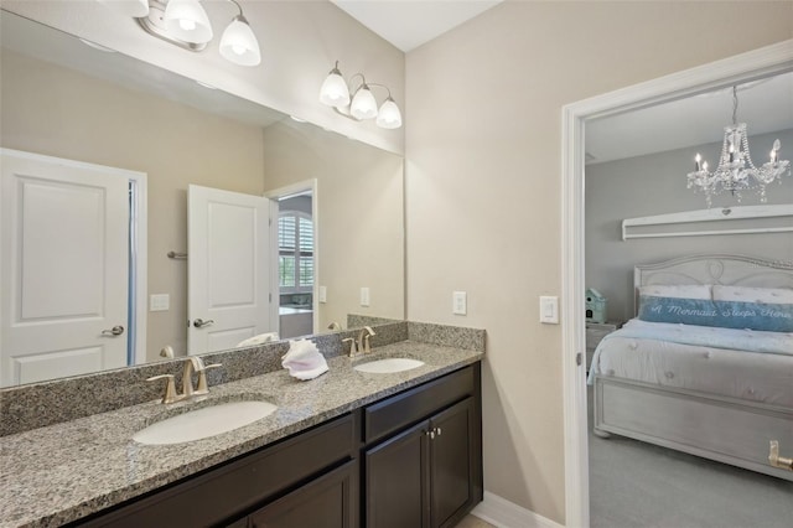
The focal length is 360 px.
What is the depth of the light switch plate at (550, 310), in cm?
177.1
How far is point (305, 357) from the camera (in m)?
1.569
